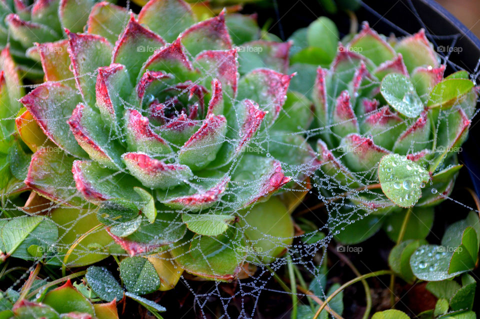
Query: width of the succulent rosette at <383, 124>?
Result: 55 mm.
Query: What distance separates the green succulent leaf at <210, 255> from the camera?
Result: 183 mm.
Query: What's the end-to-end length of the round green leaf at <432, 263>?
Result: 17 mm.
